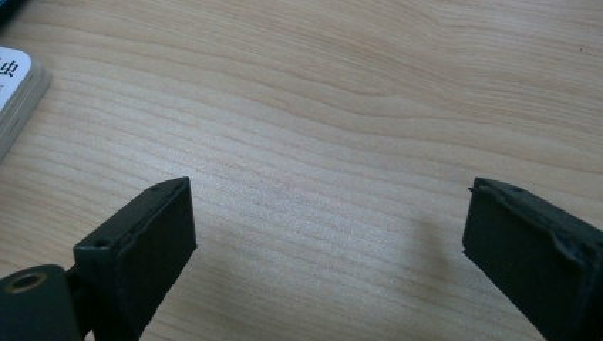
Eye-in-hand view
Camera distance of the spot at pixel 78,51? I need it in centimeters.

I'd say 14.3 cm.

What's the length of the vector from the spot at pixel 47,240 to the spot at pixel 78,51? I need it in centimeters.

8.8 cm or so.

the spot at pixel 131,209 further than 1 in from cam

Yes

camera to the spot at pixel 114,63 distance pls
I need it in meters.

The spot at pixel 114,63 sits about 0.141 m away.

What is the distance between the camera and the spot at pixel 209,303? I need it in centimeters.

Around 10.4 cm.

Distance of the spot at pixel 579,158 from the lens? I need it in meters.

Around 0.119 m.

